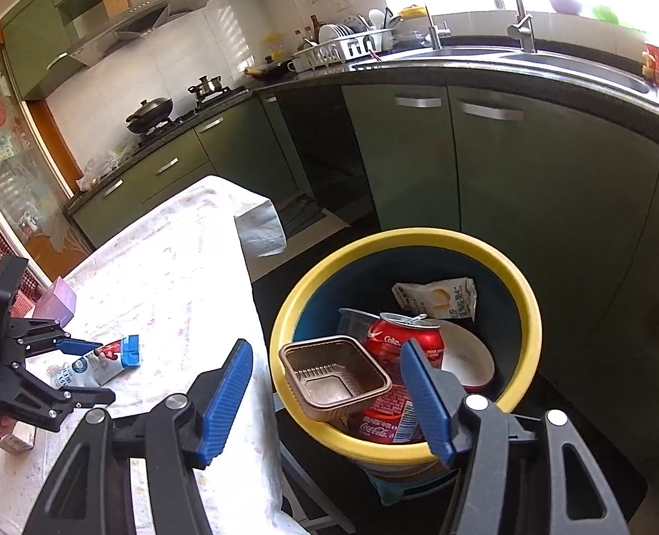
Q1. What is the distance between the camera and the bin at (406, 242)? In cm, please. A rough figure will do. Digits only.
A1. 31

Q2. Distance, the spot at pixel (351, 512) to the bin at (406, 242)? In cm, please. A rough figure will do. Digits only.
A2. 73

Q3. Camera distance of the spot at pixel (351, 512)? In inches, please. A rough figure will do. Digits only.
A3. 23

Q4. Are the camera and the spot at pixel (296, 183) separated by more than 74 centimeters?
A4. Yes

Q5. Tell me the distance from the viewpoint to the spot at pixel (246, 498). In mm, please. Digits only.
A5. 130

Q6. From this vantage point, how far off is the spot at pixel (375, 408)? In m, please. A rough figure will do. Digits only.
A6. 0.22

